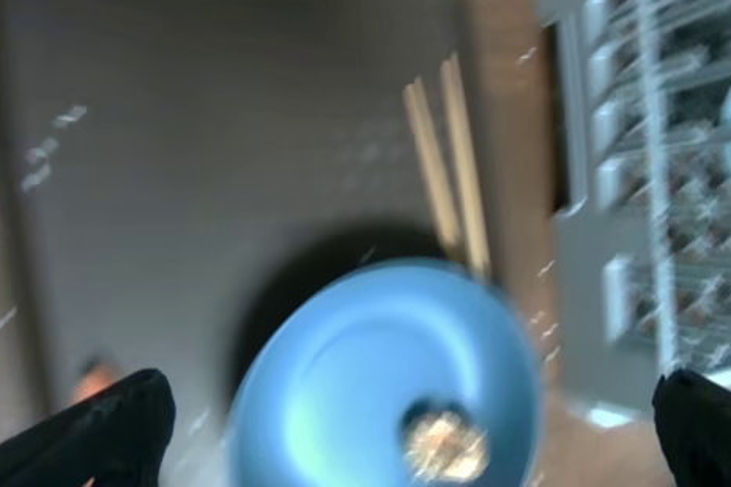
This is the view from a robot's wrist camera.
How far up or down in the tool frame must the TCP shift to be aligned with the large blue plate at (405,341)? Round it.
The gripper's vertical error to the large blue plate at (405,341), expressed in its own frame, is 6 in down.
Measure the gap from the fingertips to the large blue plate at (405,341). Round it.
About 10 in from the large blue plate at (405,341).
